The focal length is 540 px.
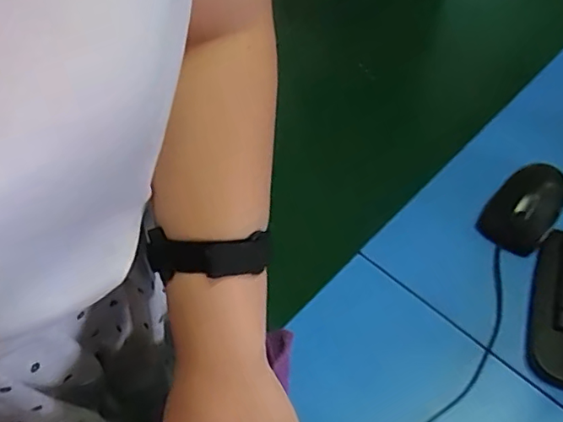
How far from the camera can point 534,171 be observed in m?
0.558

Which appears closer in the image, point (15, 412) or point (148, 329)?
point (15, 412)

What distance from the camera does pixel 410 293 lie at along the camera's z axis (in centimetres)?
49.5

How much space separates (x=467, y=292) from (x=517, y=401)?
10.0 centimetres

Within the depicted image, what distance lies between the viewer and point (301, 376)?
18.40 inches

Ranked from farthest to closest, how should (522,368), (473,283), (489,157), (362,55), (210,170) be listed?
(362,55)
(489,157)
(473,283)
(522,368)
(210,170)

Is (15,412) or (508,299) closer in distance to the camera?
(15,412)

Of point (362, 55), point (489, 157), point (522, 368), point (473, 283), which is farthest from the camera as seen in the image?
point (362, 55)

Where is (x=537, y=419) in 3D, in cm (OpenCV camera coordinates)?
(20.6, 16.8, 43.4)

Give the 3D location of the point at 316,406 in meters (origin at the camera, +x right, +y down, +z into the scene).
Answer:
(0.030, 0.166, 0.454)

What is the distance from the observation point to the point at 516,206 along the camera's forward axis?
51.9 cm

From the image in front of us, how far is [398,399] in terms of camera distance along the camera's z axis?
17.70 inches

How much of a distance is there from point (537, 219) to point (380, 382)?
0.224 meters

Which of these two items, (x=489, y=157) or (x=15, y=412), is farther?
(x=489, y=157)

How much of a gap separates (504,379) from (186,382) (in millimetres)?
272

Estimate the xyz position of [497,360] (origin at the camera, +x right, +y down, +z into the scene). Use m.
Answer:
(0.184, 0.128, 0.459)

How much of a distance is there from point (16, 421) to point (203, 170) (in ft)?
0.812

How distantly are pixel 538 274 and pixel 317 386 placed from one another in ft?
0.746

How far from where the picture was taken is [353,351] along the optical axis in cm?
47.9

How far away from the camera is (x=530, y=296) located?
485mm

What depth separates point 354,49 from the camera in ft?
7.140

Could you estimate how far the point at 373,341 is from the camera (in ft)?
1.579

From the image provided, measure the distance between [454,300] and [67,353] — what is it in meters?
0.330
